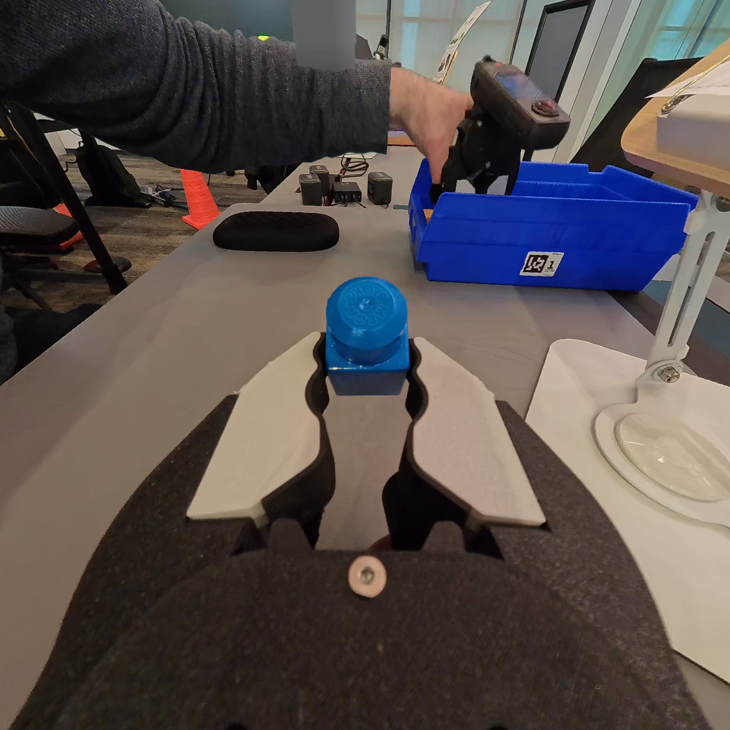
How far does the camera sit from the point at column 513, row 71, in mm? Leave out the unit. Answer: 296
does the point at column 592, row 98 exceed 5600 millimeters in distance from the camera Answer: no
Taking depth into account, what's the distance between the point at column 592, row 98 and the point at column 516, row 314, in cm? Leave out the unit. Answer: 522.9
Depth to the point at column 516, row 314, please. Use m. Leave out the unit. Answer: 0.336
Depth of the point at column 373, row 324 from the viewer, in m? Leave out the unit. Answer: 0.096
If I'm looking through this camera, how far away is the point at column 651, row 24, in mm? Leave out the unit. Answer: 3330
